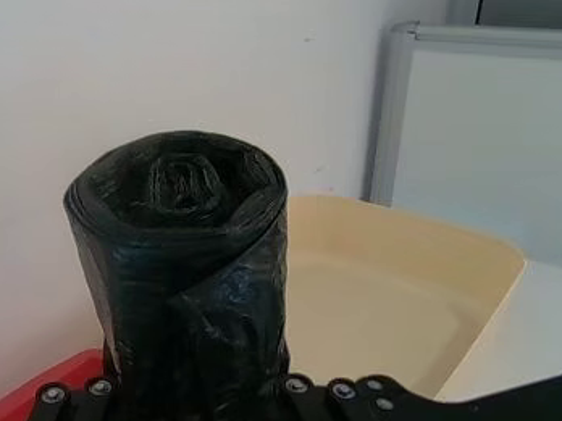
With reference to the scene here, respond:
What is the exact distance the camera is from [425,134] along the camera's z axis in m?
0.919

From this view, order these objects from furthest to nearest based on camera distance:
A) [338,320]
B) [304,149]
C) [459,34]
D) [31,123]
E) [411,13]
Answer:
[411,13] → [459,34] → [304,149] → [338,320] → [31,123]

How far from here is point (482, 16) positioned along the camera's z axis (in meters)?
1.061

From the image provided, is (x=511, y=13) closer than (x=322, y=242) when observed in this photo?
No

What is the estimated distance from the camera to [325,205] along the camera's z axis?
723 mm

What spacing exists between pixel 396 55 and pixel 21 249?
2.032 ft

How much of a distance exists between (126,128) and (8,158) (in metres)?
0.117

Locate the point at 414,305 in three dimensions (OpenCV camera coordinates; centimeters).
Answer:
(13.3, 9.8, 66.5)

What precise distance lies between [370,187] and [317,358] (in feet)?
1.516

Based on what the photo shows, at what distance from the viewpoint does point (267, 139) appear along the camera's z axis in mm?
713

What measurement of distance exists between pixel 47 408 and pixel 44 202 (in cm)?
35.0

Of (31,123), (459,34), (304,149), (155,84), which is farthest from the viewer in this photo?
(459,34)

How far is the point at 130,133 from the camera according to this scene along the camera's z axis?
524 mm

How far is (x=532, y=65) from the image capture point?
2.694 ft

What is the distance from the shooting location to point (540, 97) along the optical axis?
2.711 ft

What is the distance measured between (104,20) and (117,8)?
0.62 inches

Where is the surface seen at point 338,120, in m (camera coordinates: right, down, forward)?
(0.070, -0.113, 0.850)

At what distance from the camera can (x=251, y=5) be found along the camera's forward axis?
0.630 metres

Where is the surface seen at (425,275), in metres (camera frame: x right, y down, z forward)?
(0.149, 0.069, 0.690)

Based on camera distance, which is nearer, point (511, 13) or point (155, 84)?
point (155, 84)

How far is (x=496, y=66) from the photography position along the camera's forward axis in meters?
0.843

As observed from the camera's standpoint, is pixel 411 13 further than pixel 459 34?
Yes

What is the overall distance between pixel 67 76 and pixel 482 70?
569 millimetres
